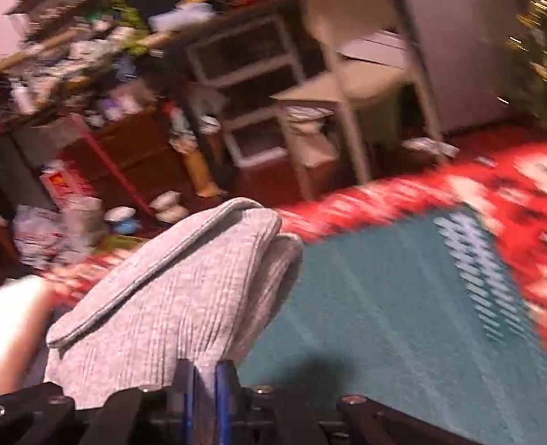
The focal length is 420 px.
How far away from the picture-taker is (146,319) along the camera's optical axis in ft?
0.523

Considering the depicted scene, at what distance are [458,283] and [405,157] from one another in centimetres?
135.3

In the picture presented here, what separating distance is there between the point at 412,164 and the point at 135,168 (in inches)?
47.22

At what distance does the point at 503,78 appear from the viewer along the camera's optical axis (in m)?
1.498

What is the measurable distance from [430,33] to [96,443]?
66.92 inches

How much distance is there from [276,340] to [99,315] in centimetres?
19.9

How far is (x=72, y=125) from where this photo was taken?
1.751 metres

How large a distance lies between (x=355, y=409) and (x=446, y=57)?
67.02 inches

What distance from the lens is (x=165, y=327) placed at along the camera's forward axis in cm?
15.2

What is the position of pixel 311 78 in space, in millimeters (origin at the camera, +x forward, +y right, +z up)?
(1882, 191, 673)

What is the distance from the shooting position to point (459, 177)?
46.8 centimetres

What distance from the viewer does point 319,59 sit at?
1807mm

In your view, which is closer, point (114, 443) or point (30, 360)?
point (114, 443)

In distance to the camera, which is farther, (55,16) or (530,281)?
(55,16)

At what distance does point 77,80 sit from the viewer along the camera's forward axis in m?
1.611

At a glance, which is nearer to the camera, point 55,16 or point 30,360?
point 30,360

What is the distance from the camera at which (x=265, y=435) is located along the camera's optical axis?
0.274 ft

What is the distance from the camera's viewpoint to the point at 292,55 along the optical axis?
183.3cm

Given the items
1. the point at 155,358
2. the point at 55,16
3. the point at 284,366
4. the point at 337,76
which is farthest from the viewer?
the point at 55,16

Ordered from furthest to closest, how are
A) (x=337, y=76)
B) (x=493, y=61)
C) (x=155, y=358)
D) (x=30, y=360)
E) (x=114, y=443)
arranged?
1. (x=493, y=61)
2. (x=337, y=76)
3. (x=30, y=360)
4. (x=155, y=358)
5. (x=114, y=443)

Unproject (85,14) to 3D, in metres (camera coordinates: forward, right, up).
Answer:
(1.741, -0.871, 1.057)

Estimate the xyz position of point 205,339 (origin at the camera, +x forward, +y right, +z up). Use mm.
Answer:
(146, -24, -42)

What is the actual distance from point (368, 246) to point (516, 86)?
1.496 meters
